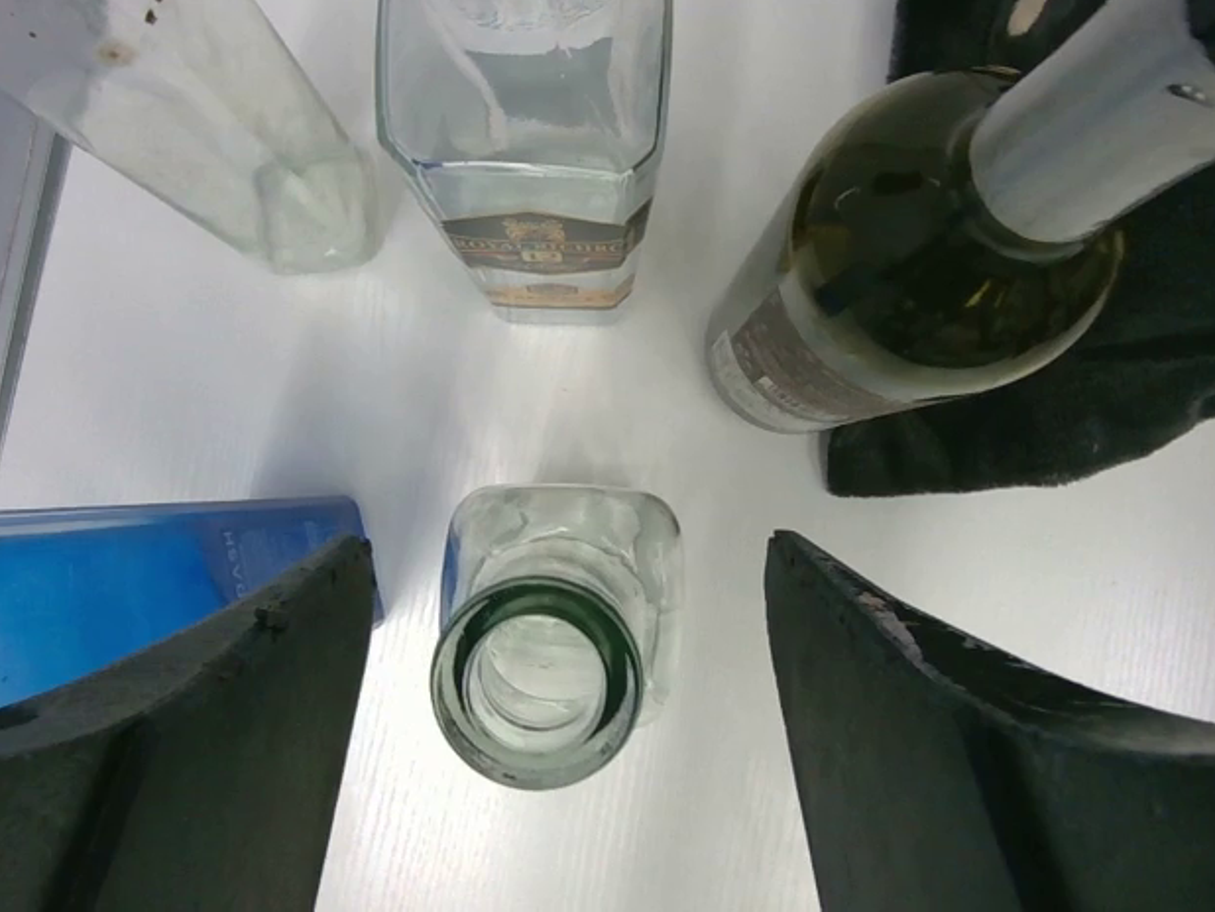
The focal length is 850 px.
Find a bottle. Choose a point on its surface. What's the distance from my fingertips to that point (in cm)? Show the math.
Where the fingertips would meet: at (566, 549), depth ≈ 14.9 cm
Bottle: at (926, 278), depth ≈ 17.6 cm
Ahead = object depth - fingertip depth = 17.6 - 14.9 = 2.7 cm
Right of the fingertips ≈ 7.5 cm
Down from the fingertips ≈ -5.3 cm
Distance = √(ahead² + right² + down²) = √(2.7² + 7.5² + (-5.3)²) = 9.6 cm
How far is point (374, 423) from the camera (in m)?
0.379
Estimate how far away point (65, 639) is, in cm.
17.5
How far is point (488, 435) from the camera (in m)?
0.378
